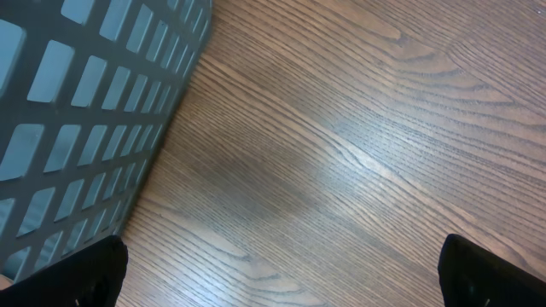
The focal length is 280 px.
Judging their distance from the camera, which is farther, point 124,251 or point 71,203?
point 71,203

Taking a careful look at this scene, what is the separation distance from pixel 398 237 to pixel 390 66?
0.18m

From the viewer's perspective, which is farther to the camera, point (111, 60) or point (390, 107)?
point (390, 107)

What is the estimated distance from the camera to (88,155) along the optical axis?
16.2 centimetres

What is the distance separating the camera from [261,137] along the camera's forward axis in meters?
0.30

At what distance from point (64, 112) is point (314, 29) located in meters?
0.24

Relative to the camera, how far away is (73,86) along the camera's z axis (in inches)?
4.91

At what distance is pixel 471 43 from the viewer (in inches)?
10.85

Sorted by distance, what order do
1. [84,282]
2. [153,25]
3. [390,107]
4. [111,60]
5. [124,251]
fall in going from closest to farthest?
[84,282], [124,251], [111,60], [153,25], [390,107]

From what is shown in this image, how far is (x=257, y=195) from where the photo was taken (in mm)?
301

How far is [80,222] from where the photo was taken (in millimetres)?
189

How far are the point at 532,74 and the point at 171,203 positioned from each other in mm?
398

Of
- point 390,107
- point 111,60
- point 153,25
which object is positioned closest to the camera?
point 111,60

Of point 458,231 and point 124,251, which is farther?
point 458,231

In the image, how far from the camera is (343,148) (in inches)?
11.47

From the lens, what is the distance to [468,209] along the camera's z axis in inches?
11.25

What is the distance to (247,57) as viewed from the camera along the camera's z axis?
29.3 cm

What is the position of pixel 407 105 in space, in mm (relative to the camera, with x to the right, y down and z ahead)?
(137, -51, 284)

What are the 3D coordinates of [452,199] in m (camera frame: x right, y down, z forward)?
(0.186, 0.046, 0.286)

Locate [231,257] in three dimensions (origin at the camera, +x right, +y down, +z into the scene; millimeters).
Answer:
(-47, 114, 308)

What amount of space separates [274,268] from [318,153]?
135mm

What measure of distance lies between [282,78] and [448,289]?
24.1 cm

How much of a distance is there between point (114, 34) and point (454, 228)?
1.106ft
